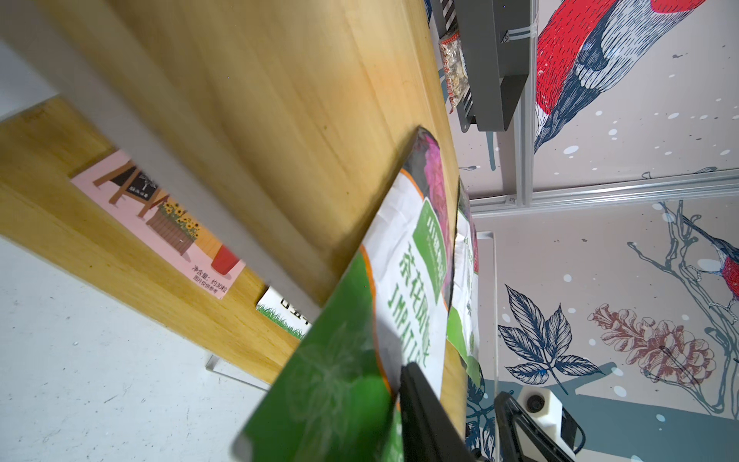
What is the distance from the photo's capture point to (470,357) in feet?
0.695

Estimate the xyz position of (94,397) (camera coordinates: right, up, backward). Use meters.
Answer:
(-0.274, -0.163, -0.261)

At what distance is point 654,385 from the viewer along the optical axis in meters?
0.472

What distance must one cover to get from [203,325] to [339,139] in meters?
0.192

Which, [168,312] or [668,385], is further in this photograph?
[668,385]

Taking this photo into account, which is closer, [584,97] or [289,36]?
[289,36]

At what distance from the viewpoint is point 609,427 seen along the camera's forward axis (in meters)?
0.477

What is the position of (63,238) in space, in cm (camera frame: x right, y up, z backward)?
(-16.8, -0.7, -14.4)

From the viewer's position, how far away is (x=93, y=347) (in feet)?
0.863

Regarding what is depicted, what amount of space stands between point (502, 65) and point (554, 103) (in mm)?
182

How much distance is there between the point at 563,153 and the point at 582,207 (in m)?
0.157

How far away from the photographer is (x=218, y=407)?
1.205ft

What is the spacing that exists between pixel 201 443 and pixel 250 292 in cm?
26.5

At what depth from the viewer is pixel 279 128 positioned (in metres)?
0.064

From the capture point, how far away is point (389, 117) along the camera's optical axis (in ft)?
0.391

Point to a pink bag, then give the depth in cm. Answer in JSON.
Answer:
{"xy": [159, 216], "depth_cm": 18.1}

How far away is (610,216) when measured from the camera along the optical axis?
615 millimetres

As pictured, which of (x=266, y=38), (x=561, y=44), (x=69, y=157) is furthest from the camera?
(x=561, y=44)
